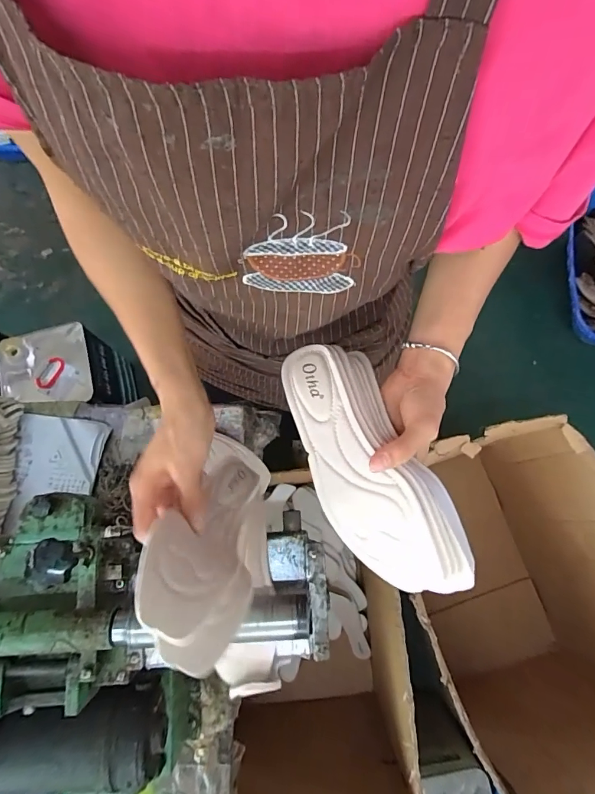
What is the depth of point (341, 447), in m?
0.314
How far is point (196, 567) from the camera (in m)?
0.339
